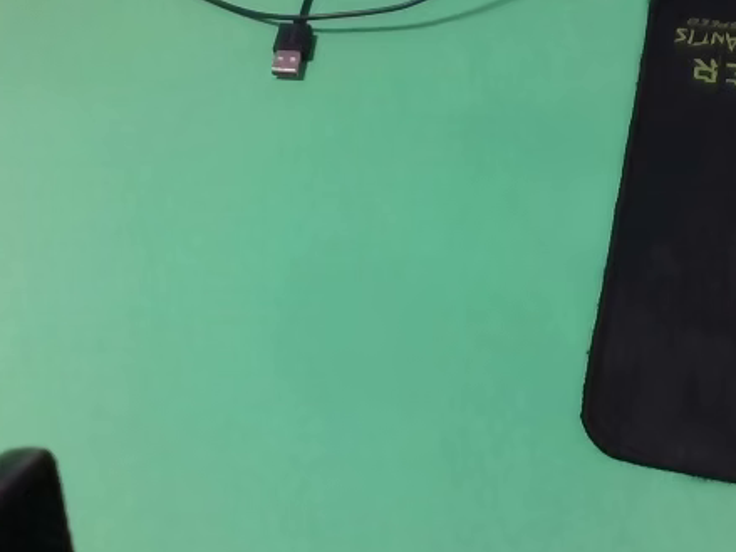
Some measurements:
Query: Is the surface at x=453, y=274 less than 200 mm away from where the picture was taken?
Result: No
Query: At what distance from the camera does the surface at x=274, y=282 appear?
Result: 412 mm
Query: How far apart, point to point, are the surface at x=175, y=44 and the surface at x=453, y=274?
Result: 184 mm
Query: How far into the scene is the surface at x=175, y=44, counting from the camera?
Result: 486 mm
